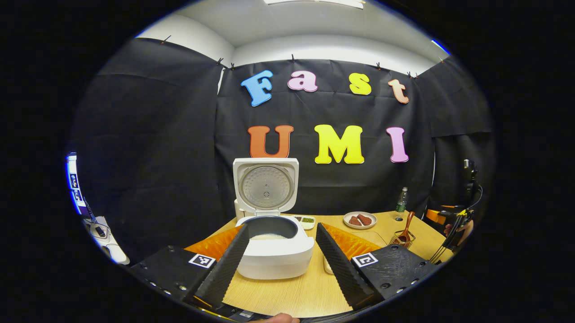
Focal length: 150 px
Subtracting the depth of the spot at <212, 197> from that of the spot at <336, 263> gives -81.6 cm.
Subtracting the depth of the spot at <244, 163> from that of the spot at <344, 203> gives 41.8 cm.
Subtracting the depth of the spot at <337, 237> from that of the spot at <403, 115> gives 65.7 cm.
